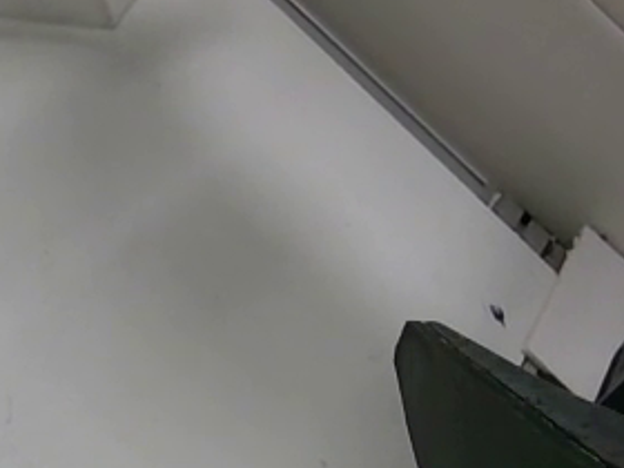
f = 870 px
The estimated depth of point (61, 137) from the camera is 50.1 cm.
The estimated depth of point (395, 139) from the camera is 70.2 cm.
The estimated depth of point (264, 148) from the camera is 60.3 cm.
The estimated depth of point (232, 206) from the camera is 55.1 cm.
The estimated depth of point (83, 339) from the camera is 43.2 cm.
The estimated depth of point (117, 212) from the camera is 49.3 cm.
